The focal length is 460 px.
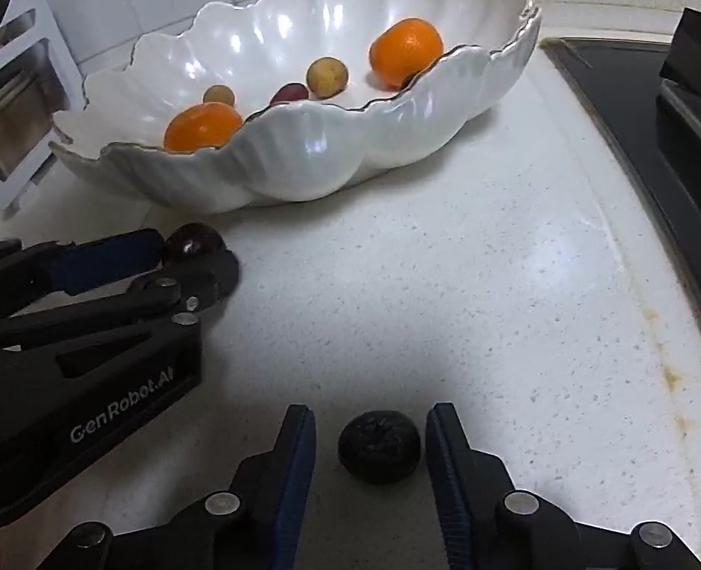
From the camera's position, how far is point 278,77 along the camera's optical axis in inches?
12.43

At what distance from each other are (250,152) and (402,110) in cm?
5.3

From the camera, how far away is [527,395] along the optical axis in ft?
0.424

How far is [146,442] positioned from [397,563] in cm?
9.6

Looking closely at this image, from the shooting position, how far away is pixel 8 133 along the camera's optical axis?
317 millimetres

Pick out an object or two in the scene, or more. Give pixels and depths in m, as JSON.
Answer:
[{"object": "blueberry", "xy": [380, 446], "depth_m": 0.117}]

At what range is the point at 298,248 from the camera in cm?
19.6

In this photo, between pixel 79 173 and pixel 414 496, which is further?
pixel 79 173

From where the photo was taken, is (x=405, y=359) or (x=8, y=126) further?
(x=8, y=126)

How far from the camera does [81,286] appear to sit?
15.6 cm

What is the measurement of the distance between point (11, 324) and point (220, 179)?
0.091 metres

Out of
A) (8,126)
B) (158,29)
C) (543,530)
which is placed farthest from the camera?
(158,29)

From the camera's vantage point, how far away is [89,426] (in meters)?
0.078

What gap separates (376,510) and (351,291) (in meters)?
0.083

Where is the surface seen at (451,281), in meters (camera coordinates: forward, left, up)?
(0.165, -0.037, 0.001)

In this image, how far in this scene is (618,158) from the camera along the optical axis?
19.4 centimetres

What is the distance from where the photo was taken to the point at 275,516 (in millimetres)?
75

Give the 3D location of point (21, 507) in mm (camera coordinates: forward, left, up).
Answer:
(64, 64, -42)
